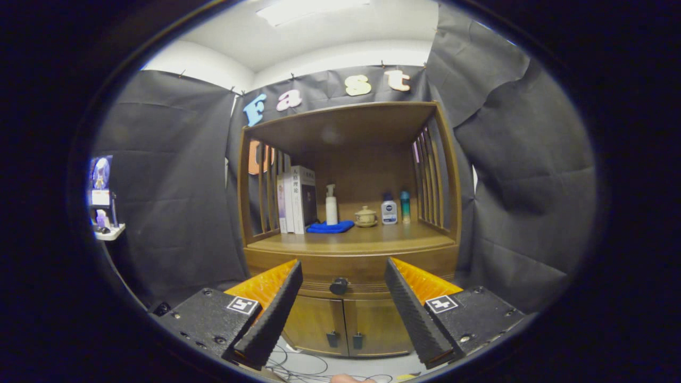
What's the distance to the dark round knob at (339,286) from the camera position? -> 30.6 centimeters
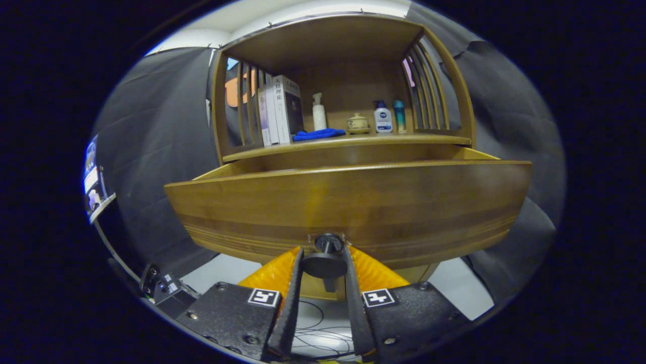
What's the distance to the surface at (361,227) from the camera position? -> 14.3 centimeters
